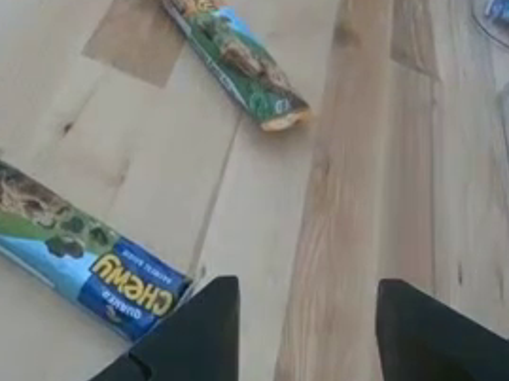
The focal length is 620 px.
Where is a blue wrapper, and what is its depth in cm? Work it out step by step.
Location: (101, 270)
Endpoints: (18, 263), (59, 197)
Apparent span = √((59 - 18)² + (263 - 197)²) = 78 px
Physical span ≈ 3.0 cm
Depth = focal length · physical span / apparent span = 620 · 3.0 / 78 = 23.8 cm
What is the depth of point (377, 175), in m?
0.35
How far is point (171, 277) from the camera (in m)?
0.25
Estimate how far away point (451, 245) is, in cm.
34.2
